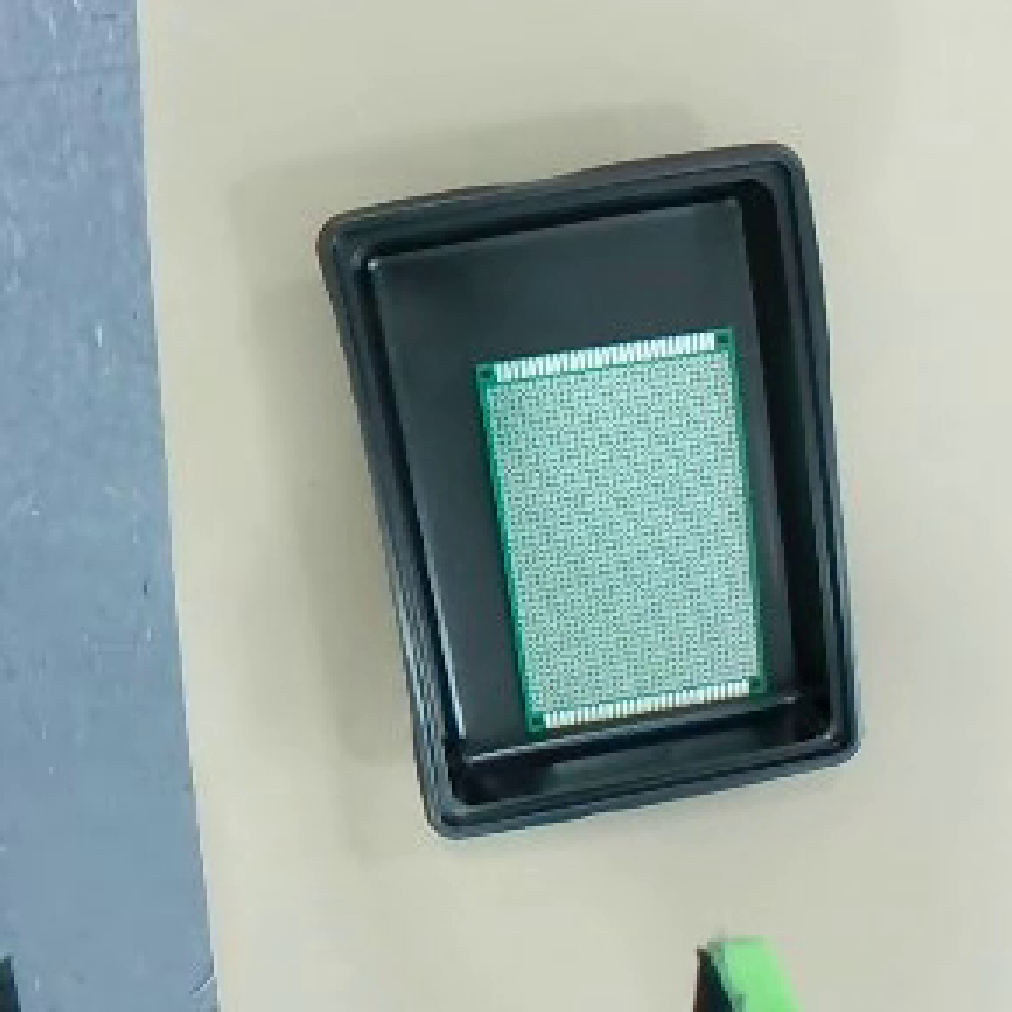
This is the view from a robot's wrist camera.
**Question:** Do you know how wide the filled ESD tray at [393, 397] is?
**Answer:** 0.133 m

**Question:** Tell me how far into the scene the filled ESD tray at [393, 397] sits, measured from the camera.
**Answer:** 0.365 m

